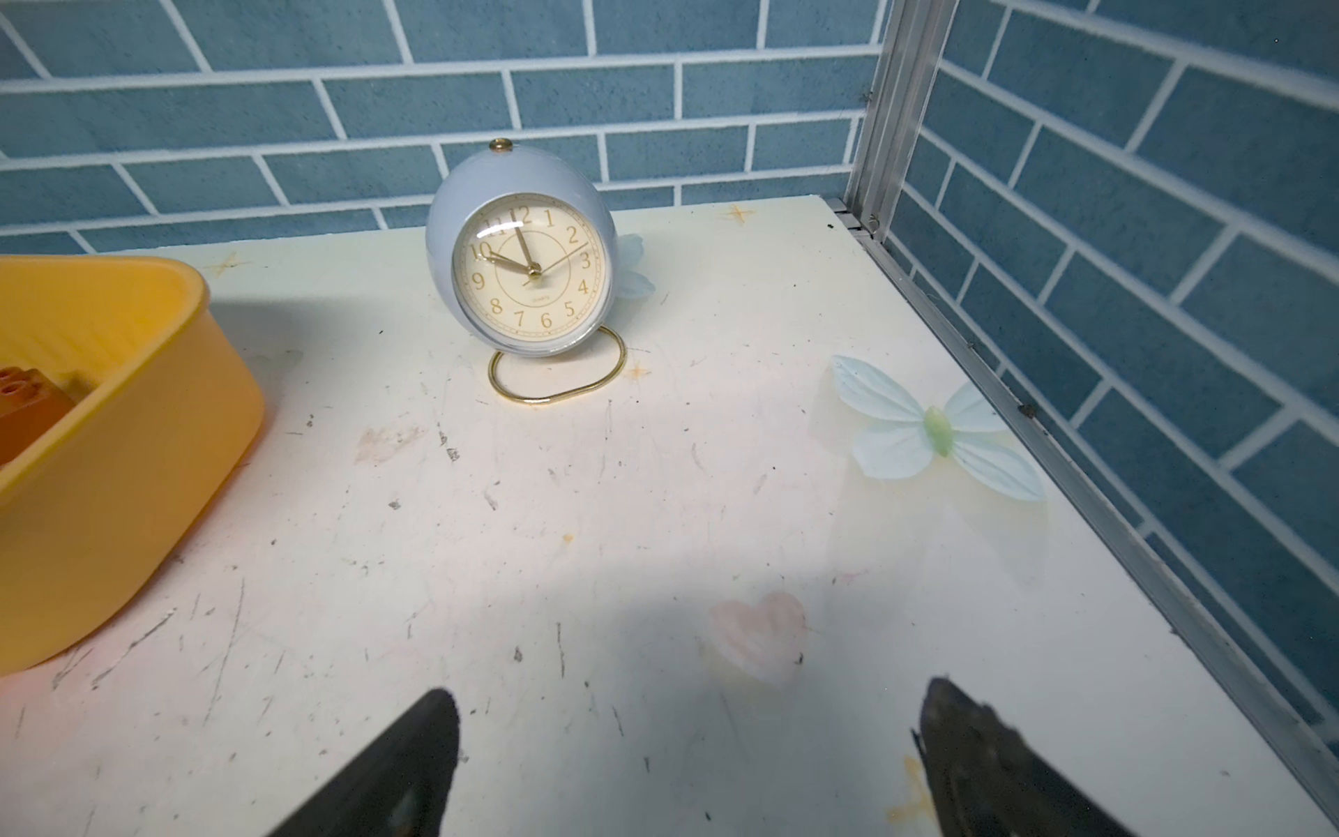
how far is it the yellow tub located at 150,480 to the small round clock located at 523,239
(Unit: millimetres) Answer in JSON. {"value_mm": 166}
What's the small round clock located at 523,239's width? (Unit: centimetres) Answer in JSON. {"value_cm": 8.4}
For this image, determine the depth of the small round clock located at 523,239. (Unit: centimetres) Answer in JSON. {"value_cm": 21.3}
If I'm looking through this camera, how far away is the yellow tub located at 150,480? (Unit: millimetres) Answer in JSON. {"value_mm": 177}
